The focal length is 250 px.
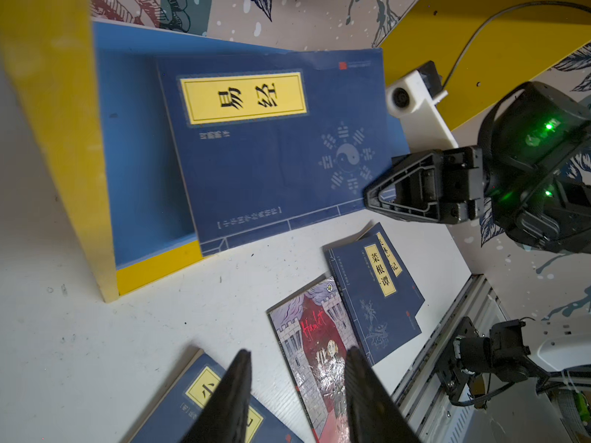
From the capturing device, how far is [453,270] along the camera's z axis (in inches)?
26.57

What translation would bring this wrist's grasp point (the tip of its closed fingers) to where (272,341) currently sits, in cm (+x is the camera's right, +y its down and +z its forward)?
(-3.2, 10.7, 25.6)

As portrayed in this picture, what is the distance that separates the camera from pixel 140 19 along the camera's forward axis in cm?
41.9

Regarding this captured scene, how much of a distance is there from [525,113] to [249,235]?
27.8cm

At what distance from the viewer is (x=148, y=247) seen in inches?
7.06

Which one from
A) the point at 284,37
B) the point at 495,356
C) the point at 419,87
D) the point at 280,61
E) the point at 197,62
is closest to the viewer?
the point at 197,62

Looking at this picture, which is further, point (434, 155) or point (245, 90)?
point (434, 155)

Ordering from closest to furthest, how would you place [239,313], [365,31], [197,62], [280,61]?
1. [197,62]
2. [280,61]
3. [239,313]
4. [365,31]

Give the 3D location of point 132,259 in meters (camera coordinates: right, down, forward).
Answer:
(-0.112, 0.024, 0.173)

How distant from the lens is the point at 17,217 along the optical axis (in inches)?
10.07

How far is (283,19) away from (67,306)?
624 mm

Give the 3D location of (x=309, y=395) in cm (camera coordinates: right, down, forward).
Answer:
(2.0, 22.2, 34.6)

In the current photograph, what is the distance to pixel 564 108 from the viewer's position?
0.714ft

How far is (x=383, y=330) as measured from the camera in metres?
0.430

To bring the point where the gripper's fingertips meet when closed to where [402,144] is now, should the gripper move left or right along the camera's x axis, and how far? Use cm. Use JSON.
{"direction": "right", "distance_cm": 11.4}

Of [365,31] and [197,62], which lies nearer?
[197,62]

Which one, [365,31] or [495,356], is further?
[365,31]

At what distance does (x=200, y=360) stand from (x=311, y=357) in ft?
0.529

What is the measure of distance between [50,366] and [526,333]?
665 mm

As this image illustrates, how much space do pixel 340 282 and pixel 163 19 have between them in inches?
20.91

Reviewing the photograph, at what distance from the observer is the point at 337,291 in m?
0.426

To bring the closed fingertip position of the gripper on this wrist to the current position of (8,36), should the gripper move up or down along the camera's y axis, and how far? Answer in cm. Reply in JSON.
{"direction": "up", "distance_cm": 7.5}

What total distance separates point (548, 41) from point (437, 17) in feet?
0.494

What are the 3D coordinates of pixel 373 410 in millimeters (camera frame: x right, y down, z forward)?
(20, 46, 65)

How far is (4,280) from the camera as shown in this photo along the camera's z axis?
23.8 centimetres

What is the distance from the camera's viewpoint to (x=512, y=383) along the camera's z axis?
472 millimetres

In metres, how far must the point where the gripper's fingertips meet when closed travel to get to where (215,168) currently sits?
0.133
